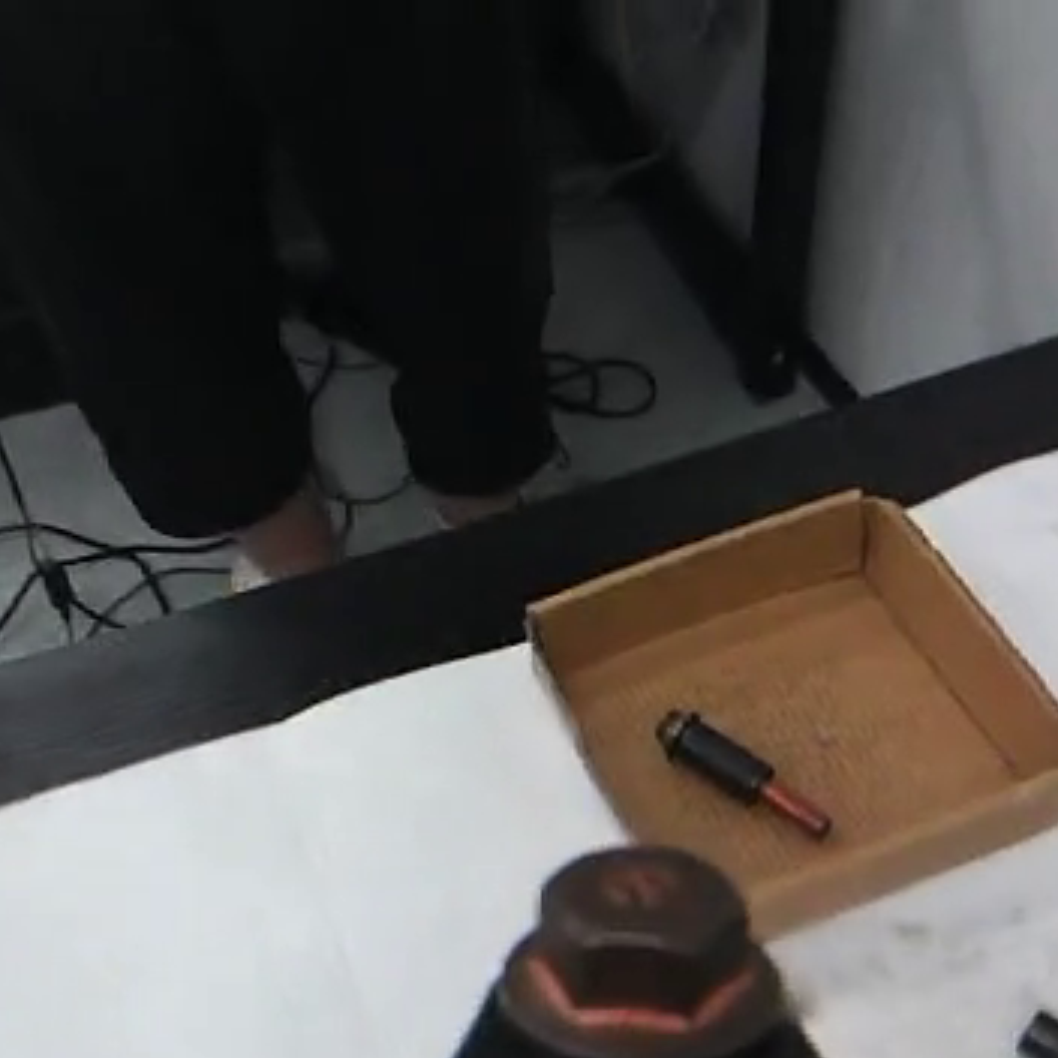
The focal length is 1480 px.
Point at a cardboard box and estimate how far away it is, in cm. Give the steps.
Position in the image: (810, 629)
Endpoints: (606, 790), (1003, 634)
Apparent span = √((1003 - 606)² + (790 - 634)²) = 427 px
Actual span ≈ 16.1 cm
Distance from the camera = focal length · actual span / apparent span = 1480 · 16.1 / 427 = 55.8 cm
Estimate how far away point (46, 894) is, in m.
0.539
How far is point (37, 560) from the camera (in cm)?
160.6
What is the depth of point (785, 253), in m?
1.651
